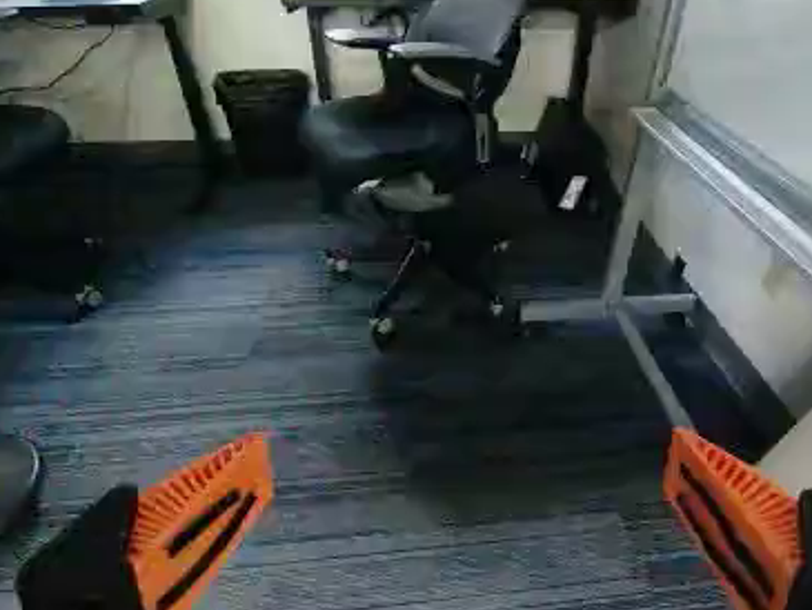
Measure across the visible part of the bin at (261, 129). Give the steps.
Actual size ≈ 43.7 cm
Edge pixels: (261, 70), (261, 176)
Apparent size = 176 − 70 = 106 px
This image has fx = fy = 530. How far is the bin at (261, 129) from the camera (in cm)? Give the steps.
Depth = focal length × actual size ÷ apparent size = 530 × 43.7 ÷ 106 = 218.5 cm
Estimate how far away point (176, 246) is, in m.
1.93
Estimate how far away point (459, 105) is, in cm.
152.0
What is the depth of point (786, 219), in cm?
78.0
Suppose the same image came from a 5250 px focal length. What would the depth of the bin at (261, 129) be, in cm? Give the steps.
Depth = focal length × actual size ÷ apparent size = 5250 × 43.7 ÷ 106 = 2164.4 cm
